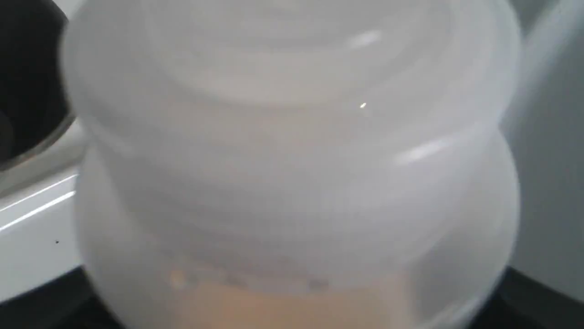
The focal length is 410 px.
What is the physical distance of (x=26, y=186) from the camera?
0.843ft

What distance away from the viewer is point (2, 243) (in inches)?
9.59

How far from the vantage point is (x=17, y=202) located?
9.94 inches

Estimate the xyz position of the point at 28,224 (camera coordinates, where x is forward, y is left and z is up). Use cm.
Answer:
(25.4, 16.4, -4.3)

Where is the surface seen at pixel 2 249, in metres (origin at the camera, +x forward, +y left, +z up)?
(0.243, 0.173, -0.056)

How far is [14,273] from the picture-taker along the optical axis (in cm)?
24.5

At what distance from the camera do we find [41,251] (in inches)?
10.10

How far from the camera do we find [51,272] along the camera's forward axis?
25.8cm

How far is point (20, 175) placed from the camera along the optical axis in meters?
0.256

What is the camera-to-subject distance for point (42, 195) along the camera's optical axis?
10.31 inches

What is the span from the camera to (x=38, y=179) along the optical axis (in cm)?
26.2
